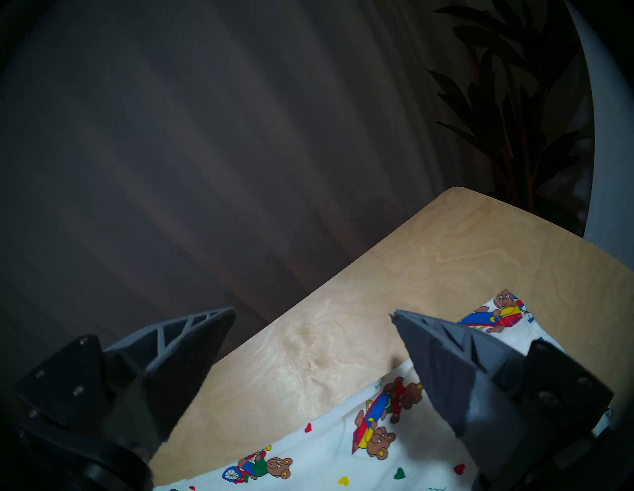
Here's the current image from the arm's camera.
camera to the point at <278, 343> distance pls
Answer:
33.2 centimeters.
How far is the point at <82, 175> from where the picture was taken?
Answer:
57.4 centimeters.
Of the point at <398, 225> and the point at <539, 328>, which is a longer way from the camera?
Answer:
The point at <398, 225>.
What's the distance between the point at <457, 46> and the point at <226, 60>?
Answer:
83.4 centimeters.
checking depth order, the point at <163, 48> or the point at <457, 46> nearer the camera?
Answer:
The point at <163, 48>.
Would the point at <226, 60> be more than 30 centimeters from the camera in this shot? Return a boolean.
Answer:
True
